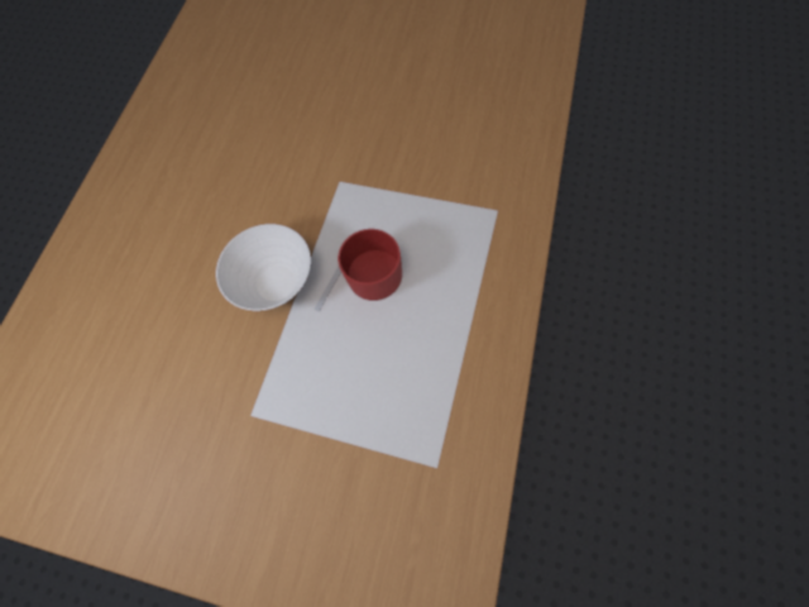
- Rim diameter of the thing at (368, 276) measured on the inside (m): 0.108
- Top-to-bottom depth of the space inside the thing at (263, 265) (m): 0.077
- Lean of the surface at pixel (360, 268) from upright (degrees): 90
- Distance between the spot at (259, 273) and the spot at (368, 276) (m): 0.223
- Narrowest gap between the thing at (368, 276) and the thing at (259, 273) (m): 0.052
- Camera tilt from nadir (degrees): 23
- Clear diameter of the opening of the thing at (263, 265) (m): 0.174
